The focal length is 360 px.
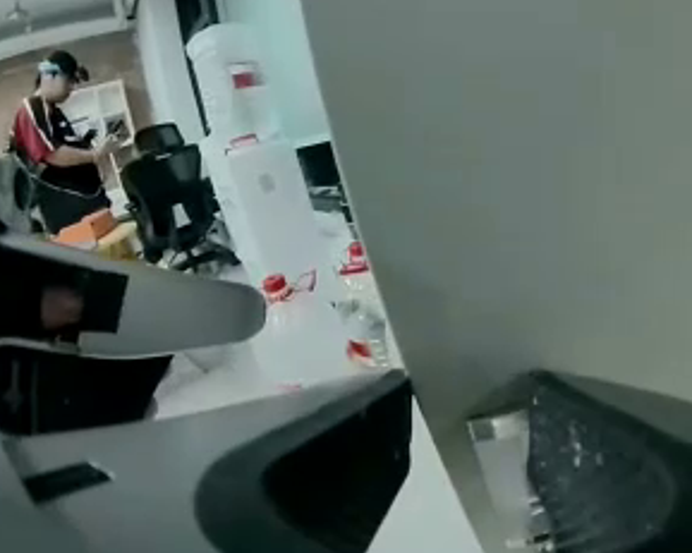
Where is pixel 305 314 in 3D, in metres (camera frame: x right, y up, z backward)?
(-0.116, -0.109, -1.091)

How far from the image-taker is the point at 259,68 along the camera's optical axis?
4.283ft

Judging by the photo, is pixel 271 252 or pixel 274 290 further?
pixel 271 252

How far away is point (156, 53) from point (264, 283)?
3.075 metres

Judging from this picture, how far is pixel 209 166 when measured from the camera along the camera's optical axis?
150.3 cm

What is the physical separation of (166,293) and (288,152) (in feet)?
4.546

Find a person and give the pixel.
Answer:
(58, 128)

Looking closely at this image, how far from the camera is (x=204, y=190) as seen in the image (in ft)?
8.473

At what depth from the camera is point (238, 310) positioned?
0.151 m

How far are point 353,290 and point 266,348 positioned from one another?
0.310 meters

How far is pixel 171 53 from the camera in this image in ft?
9.676

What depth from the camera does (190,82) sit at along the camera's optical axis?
3092 mm

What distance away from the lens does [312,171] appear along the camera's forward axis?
8.293 feet

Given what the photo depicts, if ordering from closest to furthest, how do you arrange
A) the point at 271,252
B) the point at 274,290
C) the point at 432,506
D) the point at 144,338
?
the point at 144,338 → the point at 432,506 → the point at 274,290 → the point at 271,252

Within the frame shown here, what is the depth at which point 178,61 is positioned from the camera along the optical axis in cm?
299.1

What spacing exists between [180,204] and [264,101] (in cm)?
143.8

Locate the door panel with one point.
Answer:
[609, 123]

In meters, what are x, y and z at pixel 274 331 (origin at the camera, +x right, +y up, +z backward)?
(-0.206, -0.158, -1.105)

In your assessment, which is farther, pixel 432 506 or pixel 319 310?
pixel 319 310
